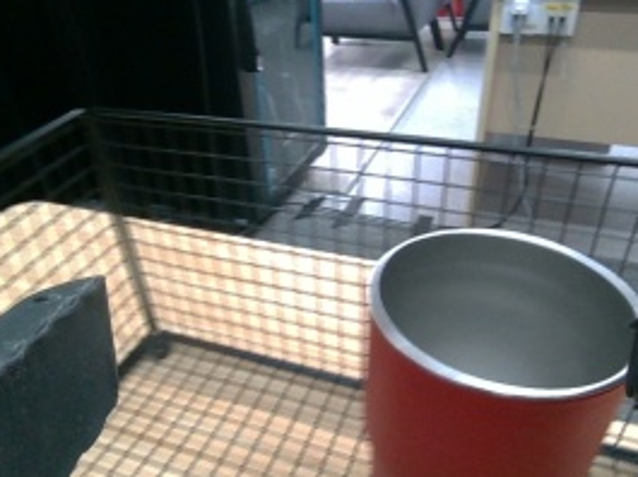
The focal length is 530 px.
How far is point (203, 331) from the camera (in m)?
0.37
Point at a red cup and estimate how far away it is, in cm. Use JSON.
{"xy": [501, 314], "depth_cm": 20.9}
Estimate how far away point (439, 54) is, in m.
3.28
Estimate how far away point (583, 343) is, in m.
0.19
